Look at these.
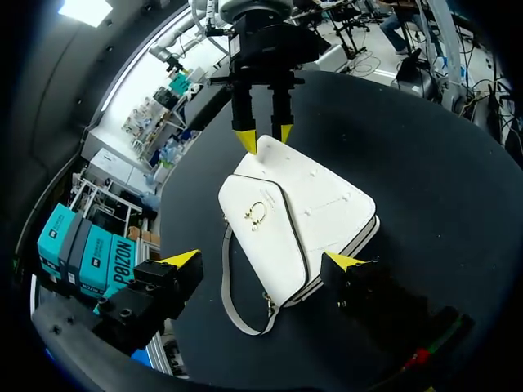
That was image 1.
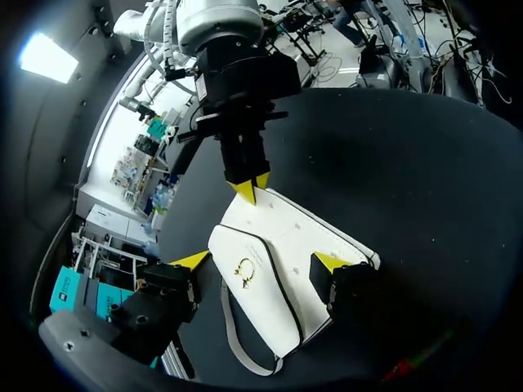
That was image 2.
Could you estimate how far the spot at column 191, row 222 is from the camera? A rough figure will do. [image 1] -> approx. 41cm
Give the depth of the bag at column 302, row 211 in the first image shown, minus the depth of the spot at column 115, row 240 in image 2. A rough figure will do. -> -259cm
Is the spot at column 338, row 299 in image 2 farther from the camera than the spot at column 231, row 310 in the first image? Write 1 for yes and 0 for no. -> 0
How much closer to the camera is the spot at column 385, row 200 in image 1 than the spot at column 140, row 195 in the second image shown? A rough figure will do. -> 375cm
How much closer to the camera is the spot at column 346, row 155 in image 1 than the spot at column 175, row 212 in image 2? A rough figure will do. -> 39cm
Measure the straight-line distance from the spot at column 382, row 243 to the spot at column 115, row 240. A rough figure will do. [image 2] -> approx. 439cm
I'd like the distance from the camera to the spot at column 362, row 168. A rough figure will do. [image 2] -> approx. 18cm
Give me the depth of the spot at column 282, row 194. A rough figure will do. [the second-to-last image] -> approx. 19cm
